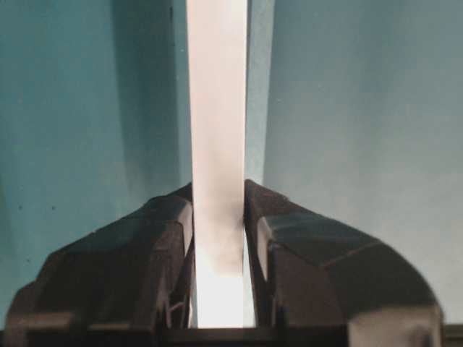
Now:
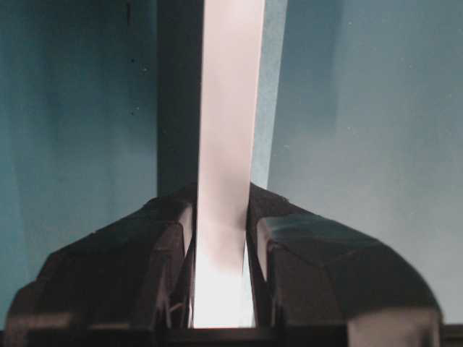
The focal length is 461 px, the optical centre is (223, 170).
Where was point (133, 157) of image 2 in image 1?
[176, 101]
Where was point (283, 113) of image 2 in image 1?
[276, 66]
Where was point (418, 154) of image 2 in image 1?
[370, 91]
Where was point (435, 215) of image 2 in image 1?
[385, 135]
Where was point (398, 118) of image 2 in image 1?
[354, 67]
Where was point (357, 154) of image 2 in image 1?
[328, 93]
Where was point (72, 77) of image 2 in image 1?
[135, 47]
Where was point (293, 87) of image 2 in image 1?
[282, 48]
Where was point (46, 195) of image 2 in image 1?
[118, 129]
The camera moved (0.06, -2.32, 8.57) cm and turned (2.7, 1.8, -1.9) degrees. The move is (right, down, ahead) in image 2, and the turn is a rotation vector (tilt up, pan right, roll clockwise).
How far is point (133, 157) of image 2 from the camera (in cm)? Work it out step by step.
In image 1: (176, 101)
Lens distortion: small
Without the rotation = (176, 101) rotated by (-2.7, -1.8, 1.9) degrees = (164, 121)
Shift in y = 121 − 157 = -36 px
Pixels from centre = 121 − 170 = -49 px
Depth = (focal length × move down − pixels from centre × move ahead) / shift = (461 × (-2.32) − (-49) × 8.57) / (-36) = (-1069.52 − (-419.93)) / (-36) = -649.59 / (-36) = 18.0 cm
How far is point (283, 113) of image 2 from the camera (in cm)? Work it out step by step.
In image 1: (276, 66)
Lens distortion: small
Without the rotation = (276, 66) rotated by (-2.7, -1.8, 1.9) degrees = (264, 90)
Shift in y = 90 − 113 = -23 px
Pixels from centre = 90 − 170 = -80 px
Depth = (focal length × move down − pixels from centre × move ahead) / shift = (461 × (-2.32) − (-80) × 8.57) / (-23) = (-1069.52 − (-685.6)) / (-23) = -383.92 / (-23) = 16.7 cm
